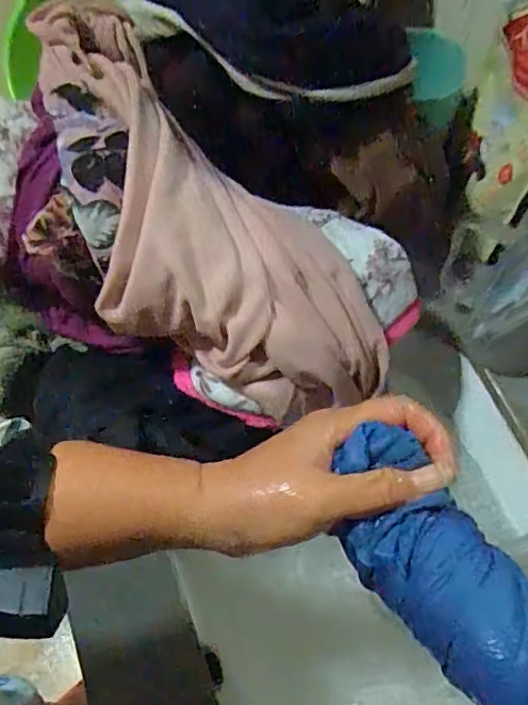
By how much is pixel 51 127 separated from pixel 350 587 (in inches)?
17.25

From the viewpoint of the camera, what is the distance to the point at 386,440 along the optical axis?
0.959ft

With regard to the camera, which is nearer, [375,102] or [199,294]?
[199,294]

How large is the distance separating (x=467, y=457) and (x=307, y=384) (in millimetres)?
231

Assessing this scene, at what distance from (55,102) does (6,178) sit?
5.8 cm

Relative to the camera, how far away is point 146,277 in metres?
0.361

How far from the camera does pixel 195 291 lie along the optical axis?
1.220 feet

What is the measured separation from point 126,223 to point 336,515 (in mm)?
208

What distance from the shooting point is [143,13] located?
1.468 ft

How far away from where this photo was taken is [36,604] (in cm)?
24.3

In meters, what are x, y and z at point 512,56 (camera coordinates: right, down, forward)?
(0.177, -0.208, 0.488)

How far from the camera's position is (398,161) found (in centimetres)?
47.7

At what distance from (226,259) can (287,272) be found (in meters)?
0.044

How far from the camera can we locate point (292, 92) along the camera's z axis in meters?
0.422

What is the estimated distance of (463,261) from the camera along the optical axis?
537 mm

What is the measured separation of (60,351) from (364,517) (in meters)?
0.274

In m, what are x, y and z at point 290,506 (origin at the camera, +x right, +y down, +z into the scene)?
(0.011, 0.074, 0.277)

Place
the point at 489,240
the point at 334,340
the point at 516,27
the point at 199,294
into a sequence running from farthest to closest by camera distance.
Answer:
the point at 489,240 → the point at 516,27 → the point at 334,340 → the point at 199,294

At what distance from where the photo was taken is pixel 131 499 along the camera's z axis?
286mm

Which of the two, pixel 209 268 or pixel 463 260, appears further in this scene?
pixel 463 260

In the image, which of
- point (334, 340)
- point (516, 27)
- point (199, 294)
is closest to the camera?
point (199, 294)

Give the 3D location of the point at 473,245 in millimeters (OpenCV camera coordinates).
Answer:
(168, -82, 528)

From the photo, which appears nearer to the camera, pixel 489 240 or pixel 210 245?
pixel 210 245
